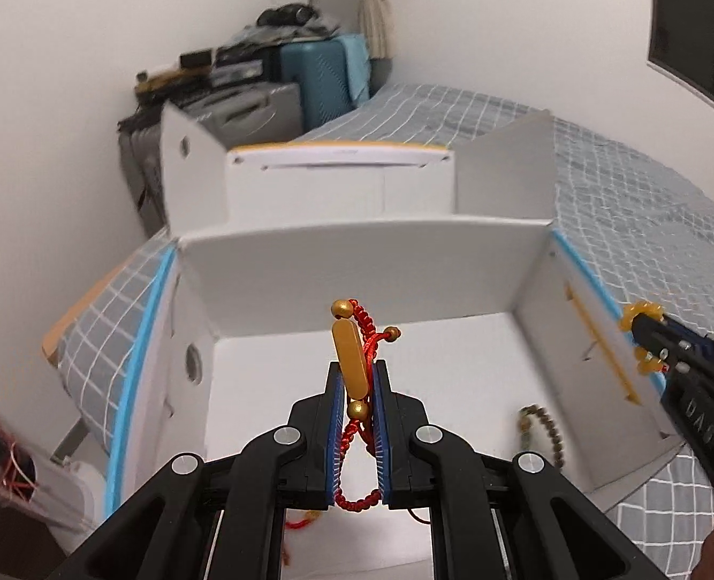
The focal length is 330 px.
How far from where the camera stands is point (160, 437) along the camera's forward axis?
6.28 inches

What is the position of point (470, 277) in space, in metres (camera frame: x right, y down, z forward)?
(0.108, -0.012, 0.301)

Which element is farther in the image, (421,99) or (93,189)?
(421,99)

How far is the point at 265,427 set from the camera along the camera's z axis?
0.25 metres

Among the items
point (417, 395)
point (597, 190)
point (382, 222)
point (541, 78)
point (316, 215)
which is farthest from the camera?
point (541, 78)

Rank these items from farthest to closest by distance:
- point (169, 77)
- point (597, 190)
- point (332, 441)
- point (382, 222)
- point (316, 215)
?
point (597, 190), point (169, 77), point (316, 215), point (382, 222), point (332, 441)

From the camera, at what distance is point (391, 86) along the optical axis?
1057mm

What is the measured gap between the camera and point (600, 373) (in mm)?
211

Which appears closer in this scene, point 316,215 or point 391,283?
point 391,283

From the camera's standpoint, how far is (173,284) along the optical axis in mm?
214

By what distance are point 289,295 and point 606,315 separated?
0.877 ft

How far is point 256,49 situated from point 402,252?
32.75 inches

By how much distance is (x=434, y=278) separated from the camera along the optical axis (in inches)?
11.62

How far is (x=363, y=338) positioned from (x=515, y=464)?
0.07 meters

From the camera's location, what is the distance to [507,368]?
294 mm

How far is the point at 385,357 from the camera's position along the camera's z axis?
302 millimetres

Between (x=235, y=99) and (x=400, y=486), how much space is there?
0.81 m

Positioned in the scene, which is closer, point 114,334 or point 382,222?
point 382,222

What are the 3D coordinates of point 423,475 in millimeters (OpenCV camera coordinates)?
(15, 42, 65)

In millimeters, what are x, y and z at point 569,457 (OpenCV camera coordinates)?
(193, 150, 223)

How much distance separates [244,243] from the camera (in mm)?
238

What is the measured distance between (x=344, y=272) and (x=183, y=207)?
0.495 ft

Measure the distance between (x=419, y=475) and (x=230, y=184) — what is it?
0.46 meters
